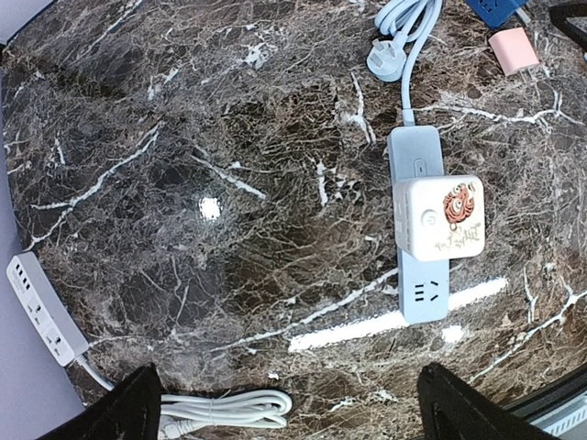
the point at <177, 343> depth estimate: 31.9 cm
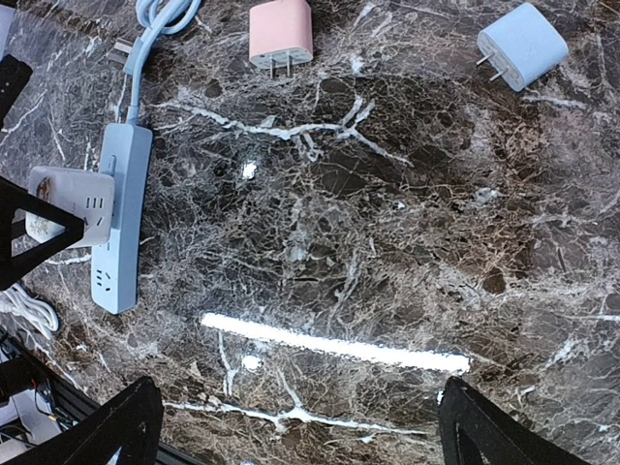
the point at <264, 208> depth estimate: 23.6 cm
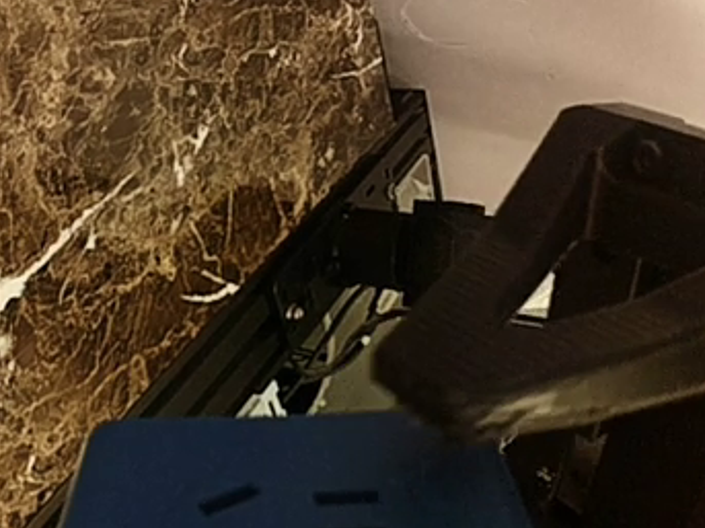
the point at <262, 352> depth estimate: 51.1 cm
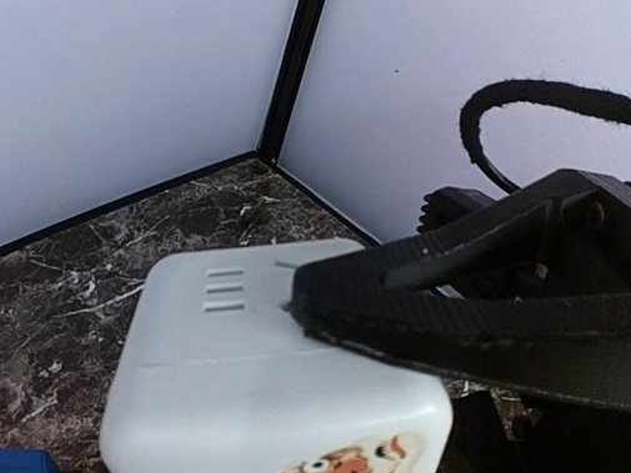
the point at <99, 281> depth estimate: 44.5 cm
